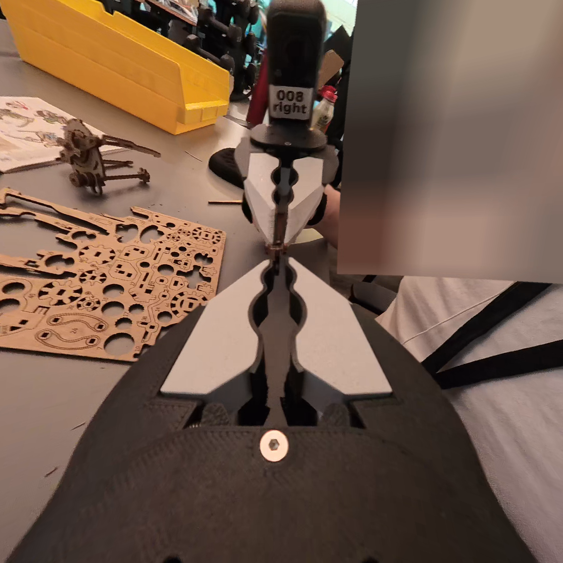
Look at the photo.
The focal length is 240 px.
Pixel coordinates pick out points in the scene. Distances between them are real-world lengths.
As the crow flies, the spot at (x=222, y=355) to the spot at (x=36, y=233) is 21.3 centimetres.
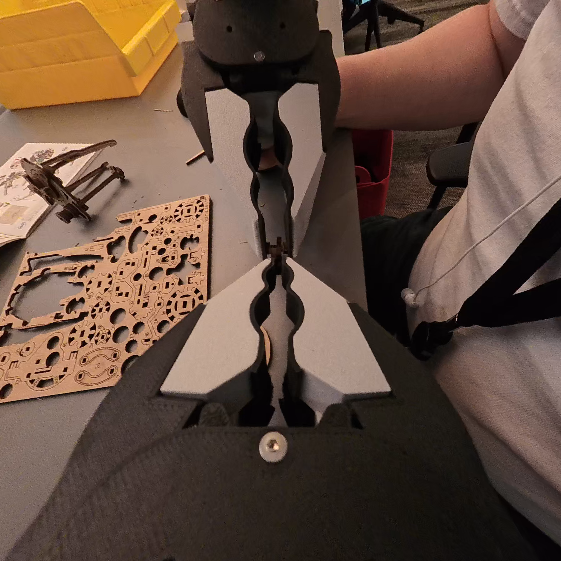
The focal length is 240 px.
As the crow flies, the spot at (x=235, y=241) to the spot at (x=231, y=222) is 2.3 centimetres.
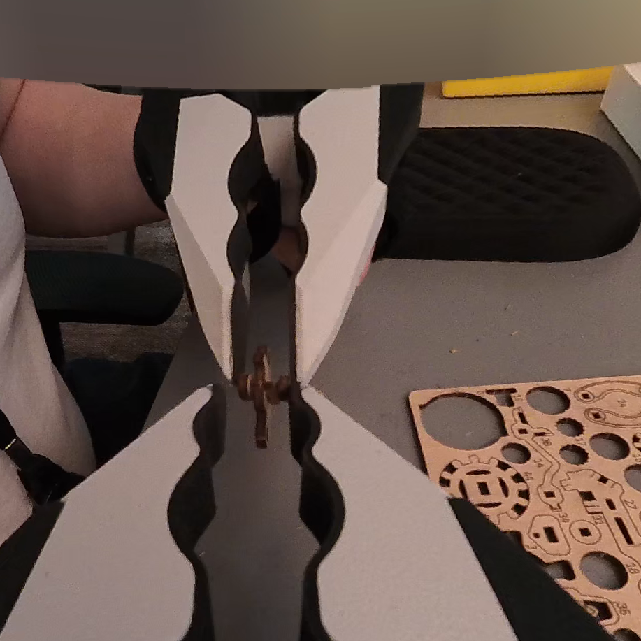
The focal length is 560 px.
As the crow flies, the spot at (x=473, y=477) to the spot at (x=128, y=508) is 14.4 centimetres.
